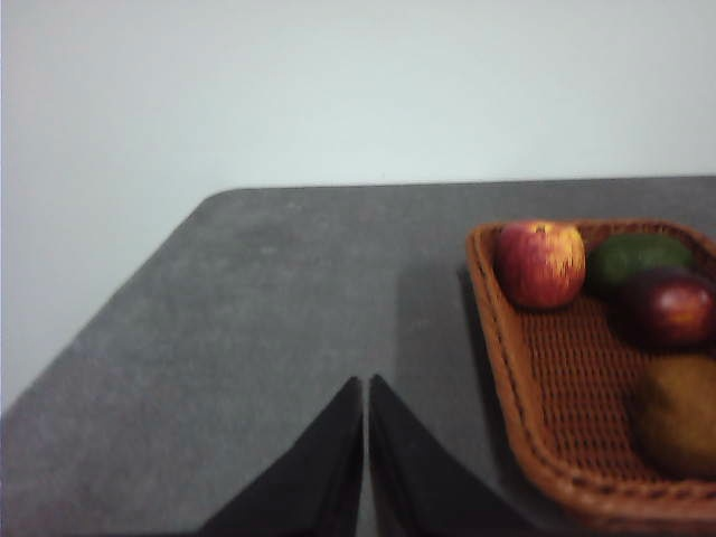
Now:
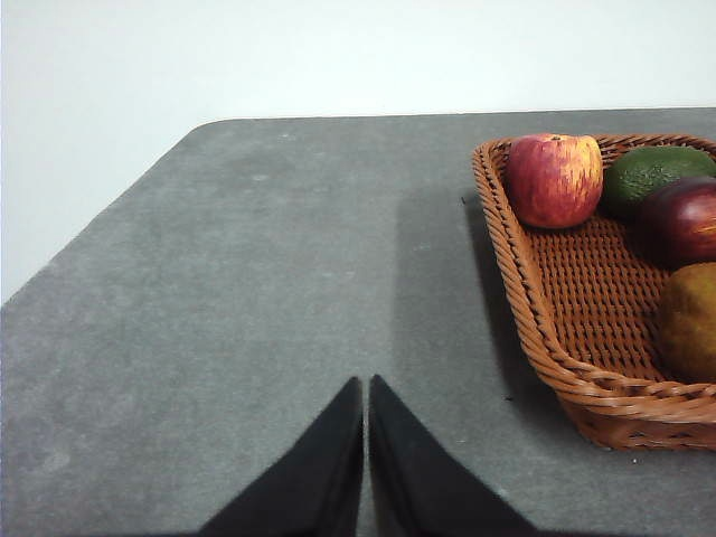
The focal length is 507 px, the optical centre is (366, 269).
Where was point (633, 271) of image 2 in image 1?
[615, 353]
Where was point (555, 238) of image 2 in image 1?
[544, 317]
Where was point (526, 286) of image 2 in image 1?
[512, 382]
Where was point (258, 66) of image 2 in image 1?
[267, 141]
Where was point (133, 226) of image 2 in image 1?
[151, 302]
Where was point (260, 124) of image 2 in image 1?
[267, 193]
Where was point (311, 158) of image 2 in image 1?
[316, 229]
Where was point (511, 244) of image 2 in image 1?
[499, 336]
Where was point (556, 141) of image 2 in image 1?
[541, 232]
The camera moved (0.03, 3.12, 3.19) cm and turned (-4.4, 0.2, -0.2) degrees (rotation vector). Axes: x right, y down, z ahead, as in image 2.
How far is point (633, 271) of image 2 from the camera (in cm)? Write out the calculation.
Match in image 1: (615, 353)
Lens distortion: small
Corrected for the turn = (615, 353) rotated by (4.4, -0.2, 0.2) degrees = (610, 314)
Disparity in y = 314 − 271 = 43 px
Pixels from centre = 314 − 269 = 45 px
Depth = (focal length × move down − pixels from centre × move ahead) ÷ disparity = (507 × 3.12 − 45 × 3.19) ÷ 43 = (1581.84 − 143.55) ÷ 43 = 1438.29 ÷ 43 = 33.4 cm
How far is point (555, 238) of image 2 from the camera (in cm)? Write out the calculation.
Match in image 1: (544, 317)
Lens distortion: small
Corrected for the turn = (544, 317) rotated by (4.4, -0.2, 0.2) degrees = (541, 279)
Disparity in y = 279 − 238 = 41 px
Pixels from centre = 279 − 269 = 10 px
Depth = (focal length × move down − pixels from centre × move ahead) ÷ disparity = (507 × 3.12 − 10 × 3.19) ÷ 41 = (1581.84 − 31.9) ÷ 41 = 1549.94 ÷ 41 = 37.8 cm
